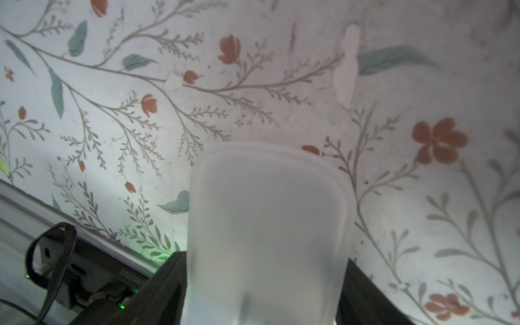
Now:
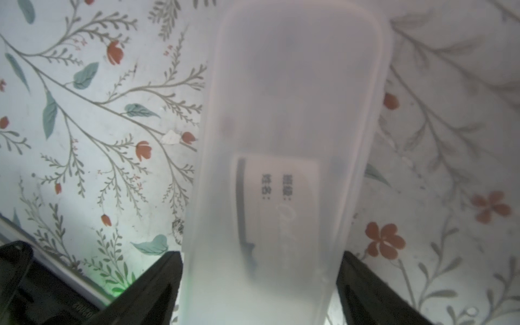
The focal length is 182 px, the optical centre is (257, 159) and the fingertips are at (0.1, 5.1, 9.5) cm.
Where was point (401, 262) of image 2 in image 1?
[464, 164]
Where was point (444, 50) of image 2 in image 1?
out of view
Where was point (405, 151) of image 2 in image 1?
[459, 14]
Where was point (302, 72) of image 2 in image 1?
out of view
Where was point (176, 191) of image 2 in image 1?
[189, 141]
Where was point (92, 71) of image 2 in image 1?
[83, 32]
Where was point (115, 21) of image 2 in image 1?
out of view
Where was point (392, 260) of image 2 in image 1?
[450, 164]
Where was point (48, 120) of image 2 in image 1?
[57, 99]
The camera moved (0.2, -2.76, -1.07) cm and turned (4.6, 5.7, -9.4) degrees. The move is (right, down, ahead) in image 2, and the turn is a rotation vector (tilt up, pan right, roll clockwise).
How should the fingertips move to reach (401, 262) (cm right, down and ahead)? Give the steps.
Match in image 1: (464, 164)
Lens distortion: small, but non-square pixels can throw off triangulation
Depth ~ 9.2 cm
Right of the camera ~ 7.3 cm
Down from the camera ~ 4.9 cm
Offset = (right, down, depth) - fingertips = (7.3, 4.9, 9.2) - (0.1, 5.1, 9.5) = (7.2, -0.2, -0.3) cm
Between the fingers? no
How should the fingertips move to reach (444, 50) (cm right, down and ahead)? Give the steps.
Match in image 1: out of view, so can't triangulate
Depth ~ 7.8 cm
Right of the camera ~ 8.0 cm
Down from the camera ~ -4.4 cm
Offset = (right, down, depth) - fingertips = (8.0, -4.4, 7.8) - (0.1, 5.1, 9.5) = (7.9, -9.5, -1.7) cm
Between the fingers? no
